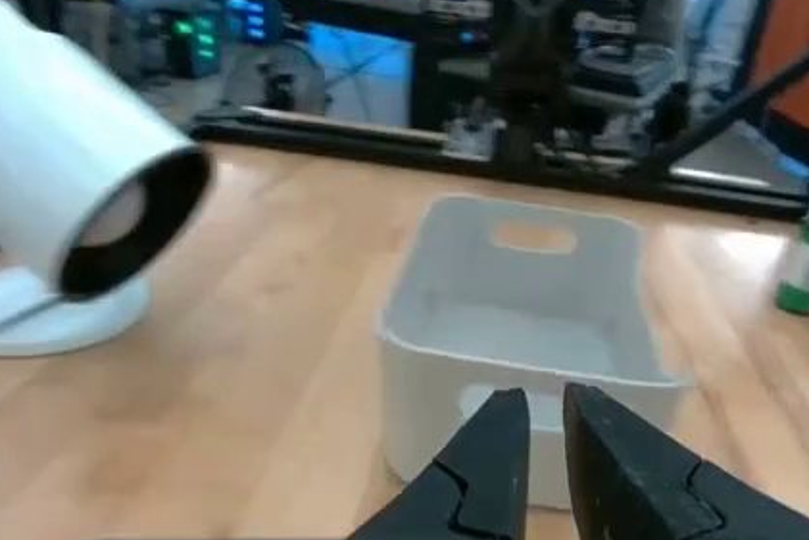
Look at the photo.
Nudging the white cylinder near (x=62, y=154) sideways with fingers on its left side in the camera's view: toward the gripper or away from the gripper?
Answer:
Toward the gripper.
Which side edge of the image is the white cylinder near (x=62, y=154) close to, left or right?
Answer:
Left.
